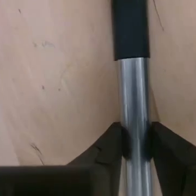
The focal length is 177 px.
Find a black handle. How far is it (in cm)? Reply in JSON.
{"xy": [130, 27], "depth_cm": 8.5}
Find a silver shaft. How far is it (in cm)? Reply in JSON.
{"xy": [133, 98], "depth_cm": 8.9}
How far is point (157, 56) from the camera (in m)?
0.093
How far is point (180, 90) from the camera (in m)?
0.097
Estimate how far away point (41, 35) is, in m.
0.086
